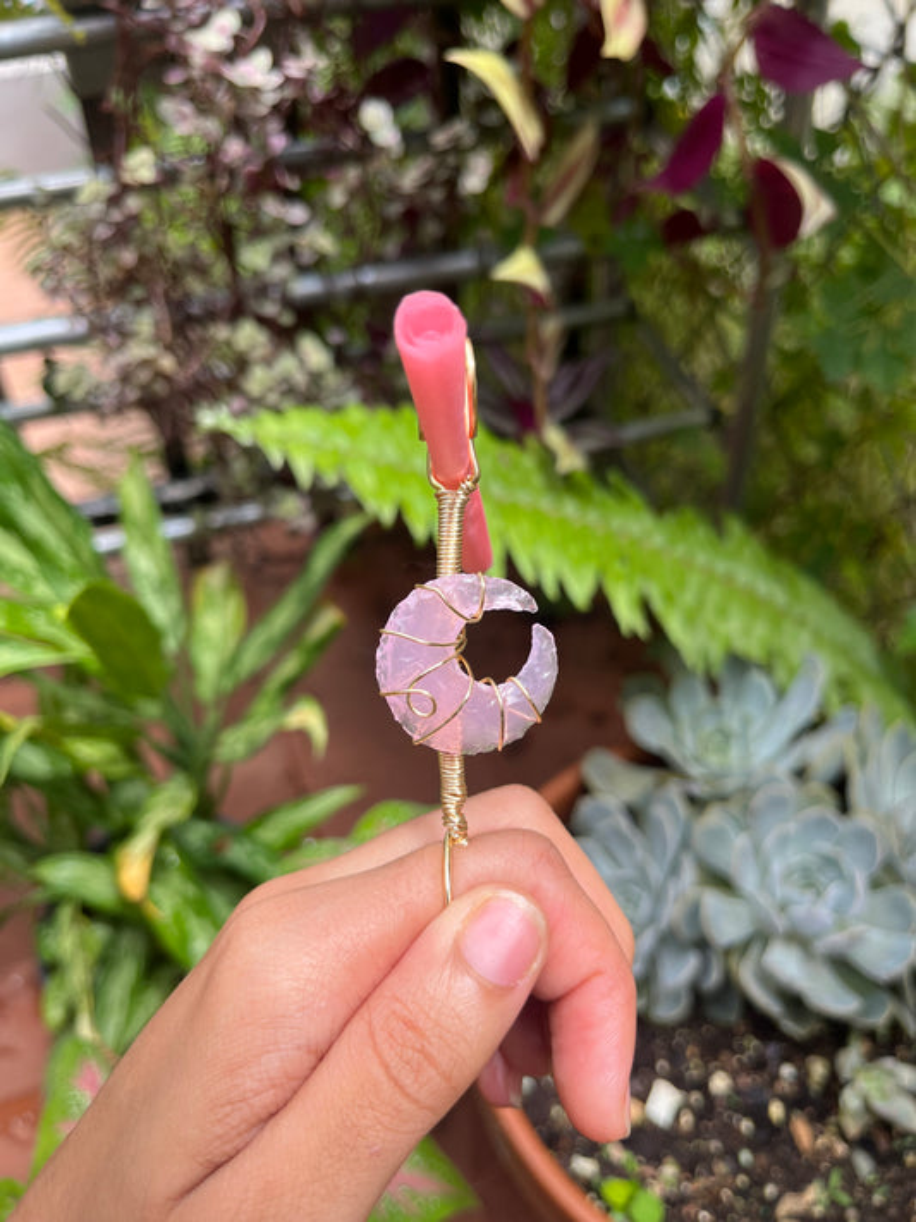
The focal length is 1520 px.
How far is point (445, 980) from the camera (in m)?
0.17
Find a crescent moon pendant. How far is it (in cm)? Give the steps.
Pixel: (447, 674)
Edges: (418, 586), (500, 750)
Size in the image = sqrt((500 - 418)^2 + (750 - 586)^2) = 183 px
Actual size: about 2.0 cm
Distance from the camera = focal length * actual size / size in the image = 1520 * 2.0 / 183 = 16.6 cm
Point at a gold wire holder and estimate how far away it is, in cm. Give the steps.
Pixel: (454, 568)
Edges: (449, 903), (470, 341)
Size in the image = sqrt((470 - 449)^2 + (903 - 341)^2) = 562 px
Actual size: about 6.1 cm
Distance from the camera = focal length * actual size / size in the image = 1520 * 6.1 / 562 = 16.5 cm
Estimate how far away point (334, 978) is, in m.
0.17
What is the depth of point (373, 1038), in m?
0.17
